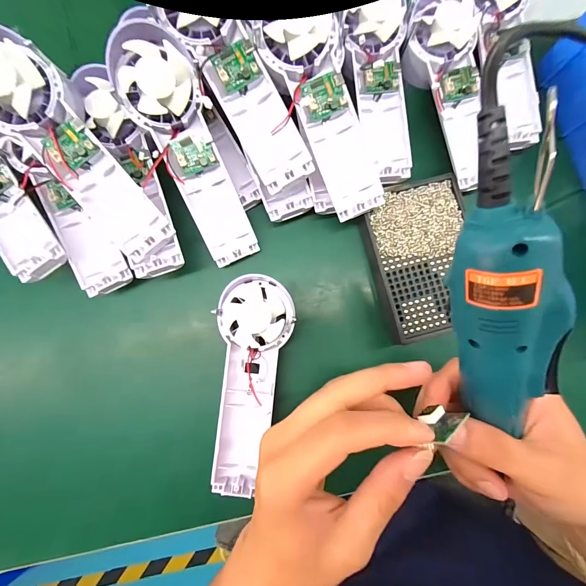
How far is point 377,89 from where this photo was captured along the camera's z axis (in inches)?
10.72

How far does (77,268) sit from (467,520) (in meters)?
0.42

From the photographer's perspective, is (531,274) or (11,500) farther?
(11,500)

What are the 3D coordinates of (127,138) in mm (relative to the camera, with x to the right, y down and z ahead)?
(-145, -136, 265)

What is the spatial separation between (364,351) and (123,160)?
275 millimetres

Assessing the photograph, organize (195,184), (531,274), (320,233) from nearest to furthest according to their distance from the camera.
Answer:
(531,274), (195,184), (320,233)

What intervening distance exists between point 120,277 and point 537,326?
0.29 metres

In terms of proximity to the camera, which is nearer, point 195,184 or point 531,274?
point 531,274

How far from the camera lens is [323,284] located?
0.29m

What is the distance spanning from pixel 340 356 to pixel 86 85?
318 mm

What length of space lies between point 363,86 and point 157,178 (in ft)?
0.66

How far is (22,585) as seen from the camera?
2.865 ft

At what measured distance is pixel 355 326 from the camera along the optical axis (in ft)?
0.94

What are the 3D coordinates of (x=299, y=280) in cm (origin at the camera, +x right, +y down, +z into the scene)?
(0.7, -1.2, 29.1)

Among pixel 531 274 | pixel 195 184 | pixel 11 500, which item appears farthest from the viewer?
pixel 11 500

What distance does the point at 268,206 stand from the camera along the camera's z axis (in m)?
0.27

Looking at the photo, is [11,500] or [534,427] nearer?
[534,427]

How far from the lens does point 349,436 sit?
0.14 meters

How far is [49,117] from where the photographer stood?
0.22 meters

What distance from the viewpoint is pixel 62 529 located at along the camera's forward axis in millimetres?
1058

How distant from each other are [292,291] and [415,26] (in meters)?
0.26

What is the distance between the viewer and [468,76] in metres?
0.27

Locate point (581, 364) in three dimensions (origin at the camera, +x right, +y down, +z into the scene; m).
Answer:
(0.595, 0.148, 0.622)
